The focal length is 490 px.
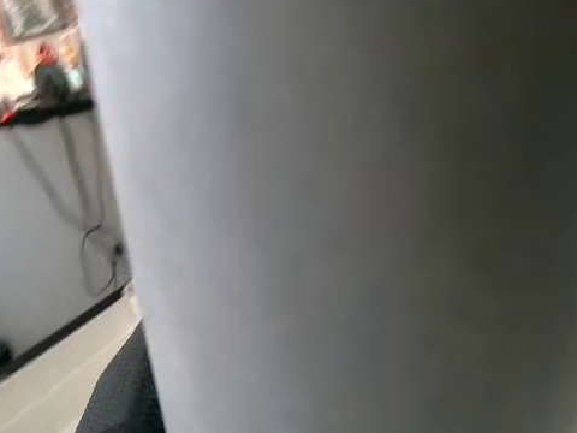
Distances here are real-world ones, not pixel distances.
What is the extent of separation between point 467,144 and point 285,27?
2.2cm

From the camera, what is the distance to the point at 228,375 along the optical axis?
5.8 cm

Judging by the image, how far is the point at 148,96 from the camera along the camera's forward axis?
5.4 cm

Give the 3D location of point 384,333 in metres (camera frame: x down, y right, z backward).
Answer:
(0.013, 0.010, -0.053)

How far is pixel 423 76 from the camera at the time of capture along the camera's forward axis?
0.05 meters

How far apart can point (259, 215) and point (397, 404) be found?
0.03m

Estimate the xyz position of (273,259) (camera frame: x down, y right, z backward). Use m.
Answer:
(0.005, -0.002, -0.053)

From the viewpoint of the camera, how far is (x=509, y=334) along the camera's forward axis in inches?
2.14

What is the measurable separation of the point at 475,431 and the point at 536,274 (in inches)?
0.78

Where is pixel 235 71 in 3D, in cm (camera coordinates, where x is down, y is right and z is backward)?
(-1.5, -0.6, -5.1)

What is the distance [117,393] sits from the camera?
67 mm

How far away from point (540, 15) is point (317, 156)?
0.086 feet

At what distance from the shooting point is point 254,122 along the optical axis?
0.05 metres

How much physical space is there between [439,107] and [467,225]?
1.2 centimetres

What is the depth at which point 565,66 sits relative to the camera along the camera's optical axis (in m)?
0.05

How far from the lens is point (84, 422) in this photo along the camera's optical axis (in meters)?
0.07

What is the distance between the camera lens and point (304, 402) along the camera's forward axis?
5.7 centimetres
